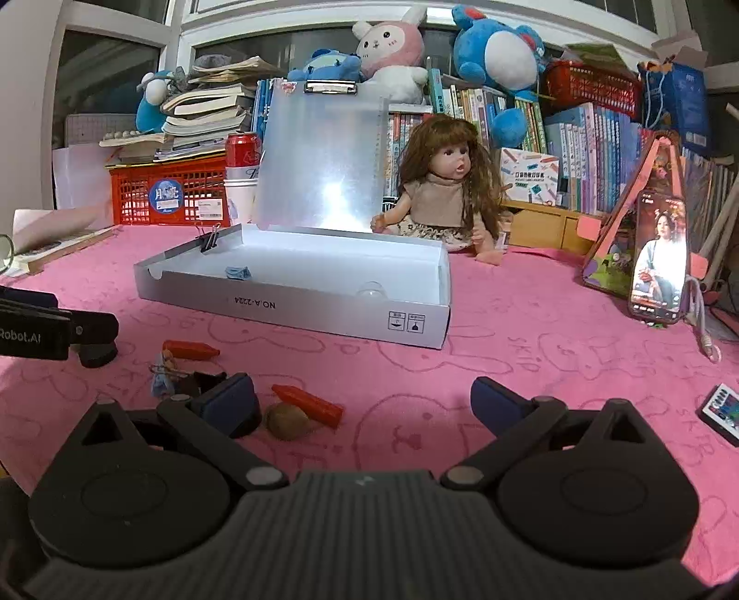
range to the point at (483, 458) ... 6 cm
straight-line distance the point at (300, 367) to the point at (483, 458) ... 18 cm
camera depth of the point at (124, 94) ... 63 cm
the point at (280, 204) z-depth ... 57 cm
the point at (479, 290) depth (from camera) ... 39 cm
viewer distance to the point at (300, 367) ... 23 cm
